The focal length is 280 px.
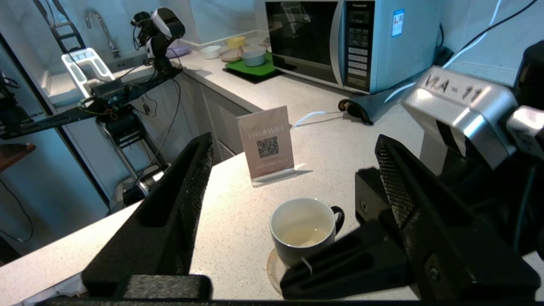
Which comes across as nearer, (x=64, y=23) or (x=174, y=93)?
(x=64, y=23)

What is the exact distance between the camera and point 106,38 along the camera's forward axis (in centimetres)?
178.0

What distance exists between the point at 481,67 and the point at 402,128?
37.4cm

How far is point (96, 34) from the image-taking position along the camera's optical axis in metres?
1.737

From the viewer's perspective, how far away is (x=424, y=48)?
33.15 inches

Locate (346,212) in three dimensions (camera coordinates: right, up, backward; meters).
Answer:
(0.133, -0.102, -0.509)

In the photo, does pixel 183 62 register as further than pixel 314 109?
Yes

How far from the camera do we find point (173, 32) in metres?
1.119

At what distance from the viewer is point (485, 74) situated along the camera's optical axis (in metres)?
0.818

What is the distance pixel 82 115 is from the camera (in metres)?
1.199

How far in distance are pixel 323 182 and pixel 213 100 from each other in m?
0.917

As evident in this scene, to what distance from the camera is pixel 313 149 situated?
2.214 ft

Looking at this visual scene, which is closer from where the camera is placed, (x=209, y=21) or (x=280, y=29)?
(x=280, y=29)

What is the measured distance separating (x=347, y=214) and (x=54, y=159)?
1.549 m

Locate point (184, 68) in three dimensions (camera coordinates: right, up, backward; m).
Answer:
(-0.466, 0.460, -1.429)

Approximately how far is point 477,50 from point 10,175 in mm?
1979

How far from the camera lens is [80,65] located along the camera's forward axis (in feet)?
3.954

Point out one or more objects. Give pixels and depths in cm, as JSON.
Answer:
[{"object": "cup", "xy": [304, 231], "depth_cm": 40.7}, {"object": "QR sign", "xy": [267, 146], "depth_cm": 57.4}]
